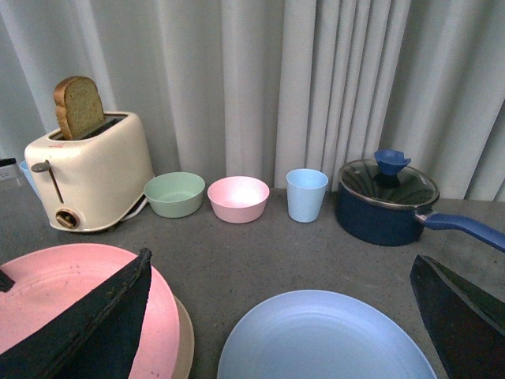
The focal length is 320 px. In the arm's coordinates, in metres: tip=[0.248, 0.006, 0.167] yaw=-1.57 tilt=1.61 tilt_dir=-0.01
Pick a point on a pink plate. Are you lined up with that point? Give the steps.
Pink plate: pixel (55, 292)
Spot straight below the gripper: below the image
Gap right in the image ≈ -0.252 m
Gap up in the image ≈ 0.200 m
Image right, in the arm's axes = (cos(yaw), sin(yaw)) = (cos(-1.57), sin(-1.57)) = (0.001, -1.000)
Image up, in the arm's axes = (-sin(yaw), cos(yaw)) = (1.000, 0.001)
Move = gap right * image right + gap up * image up = -0.252 * (0.001, -1.000) + 0.200 * (1.000, 0.001) = (0.200, 0.252) m
New position = tip + move = (0.248, 0.006) + (0.200, 0.252) = (0.448, 0.258) m
Distance to move = sqrt(0.200^2 + 0.252^2) = 0.322 m
Lined up (within 0.02 m)? 0.322 >= 0.02, so no
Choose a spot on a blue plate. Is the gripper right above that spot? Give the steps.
Blue plate: pixel (323, 340)
Spot straight below the gripper: below the image
Gap right in the image ≈ 0.070 m
Gap up in the image ≈ 0.169 m
Image right, in the arm's axes = (cos(yaw), sin(yaw)) = (cos(-1.57), sin(-1.57)) = (0.001, -1.000)
Image up, in the arm's axes = (-sin(yaw), cos(yaw)) = (1.000, 0.001)
Move = gap right * image right + gap up * image up = 0.070 * (0.001, -1.000) + 0.169 * (1.000, 0.001) = (0.169, -0.070) m
New position = tip + move = (0.248, 0.006) + (0.169, -0.070) = (0.417, -0.064) m
Distance to move = sqrt(0.169^2 + (-0.070)^2) = 0.183 m
Lined up (within 0.02 m)? 0.183 >= 0.02, so no
